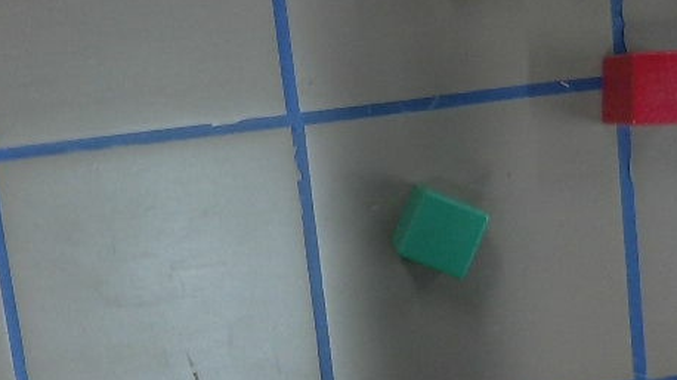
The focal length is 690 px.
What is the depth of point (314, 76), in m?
0.497
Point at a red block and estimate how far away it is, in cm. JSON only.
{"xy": [652, 86], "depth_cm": 44.4}
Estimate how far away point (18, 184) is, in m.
0.517
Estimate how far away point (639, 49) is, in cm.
48.6
